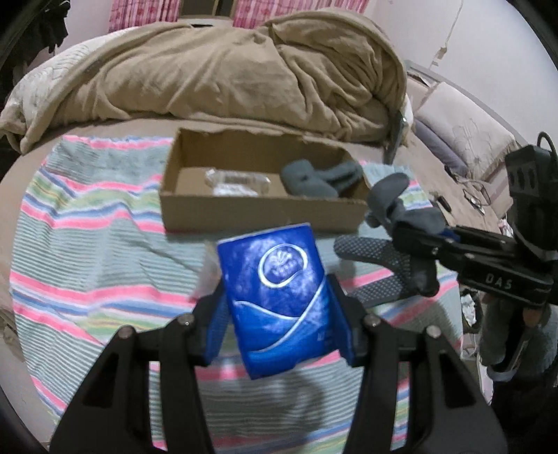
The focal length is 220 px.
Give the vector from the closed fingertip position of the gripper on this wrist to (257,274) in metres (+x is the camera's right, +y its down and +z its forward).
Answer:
(-0.009, -0.011, -0.029)

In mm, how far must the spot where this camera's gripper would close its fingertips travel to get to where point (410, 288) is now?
112

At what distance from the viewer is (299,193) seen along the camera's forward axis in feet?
0.919

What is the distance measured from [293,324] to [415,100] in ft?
6.161

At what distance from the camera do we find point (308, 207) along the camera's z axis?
226mm

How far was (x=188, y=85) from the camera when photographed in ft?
1.200

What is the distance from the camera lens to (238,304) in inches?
3.73

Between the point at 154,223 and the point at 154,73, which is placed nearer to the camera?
the point at 154,223

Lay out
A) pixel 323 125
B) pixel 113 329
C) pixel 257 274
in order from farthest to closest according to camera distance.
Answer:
pixel 323 125
pixel 113 329
pixel 257 274

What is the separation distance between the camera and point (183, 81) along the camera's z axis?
358 mm

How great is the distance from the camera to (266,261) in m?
0.105

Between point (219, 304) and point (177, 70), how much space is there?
498mm

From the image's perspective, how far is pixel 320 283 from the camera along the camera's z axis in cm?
10.5

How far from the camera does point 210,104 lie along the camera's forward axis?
1.376ft

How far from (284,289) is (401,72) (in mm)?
677

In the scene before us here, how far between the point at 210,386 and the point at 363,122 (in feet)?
2.224

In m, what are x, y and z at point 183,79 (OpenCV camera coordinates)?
(-0.207, -0.321, 0.356)

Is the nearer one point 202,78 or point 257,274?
point 257,274

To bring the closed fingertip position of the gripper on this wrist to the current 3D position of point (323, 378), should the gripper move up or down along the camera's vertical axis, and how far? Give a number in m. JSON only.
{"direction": "down", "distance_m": 0.110}

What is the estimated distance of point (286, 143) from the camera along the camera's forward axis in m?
0.292

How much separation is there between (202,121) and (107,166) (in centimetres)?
25.4

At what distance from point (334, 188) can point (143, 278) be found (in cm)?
26.7

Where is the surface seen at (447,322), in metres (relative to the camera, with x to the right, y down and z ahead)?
(0.246, 0.139, 0.212)

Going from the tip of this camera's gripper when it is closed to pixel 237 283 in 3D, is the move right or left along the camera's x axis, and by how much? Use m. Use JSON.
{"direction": "left", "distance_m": 0.019}

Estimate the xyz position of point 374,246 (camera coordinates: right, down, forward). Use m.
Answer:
(0.086, 0.018, 0.176)

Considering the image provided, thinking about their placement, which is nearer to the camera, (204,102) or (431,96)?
(204,102)

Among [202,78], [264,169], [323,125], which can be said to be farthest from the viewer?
[323,125]
